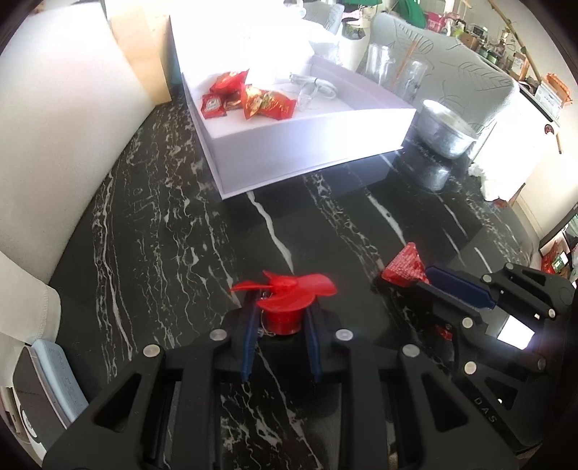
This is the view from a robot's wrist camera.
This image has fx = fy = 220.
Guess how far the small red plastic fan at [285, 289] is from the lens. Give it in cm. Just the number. 10.7
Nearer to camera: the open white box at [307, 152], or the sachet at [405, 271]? sachet
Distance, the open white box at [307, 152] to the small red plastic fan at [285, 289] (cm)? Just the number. 12.3
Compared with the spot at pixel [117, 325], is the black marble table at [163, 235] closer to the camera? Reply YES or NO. NO
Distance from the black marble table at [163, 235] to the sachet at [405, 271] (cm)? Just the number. 18.0
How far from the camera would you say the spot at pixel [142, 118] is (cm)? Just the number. 25.5
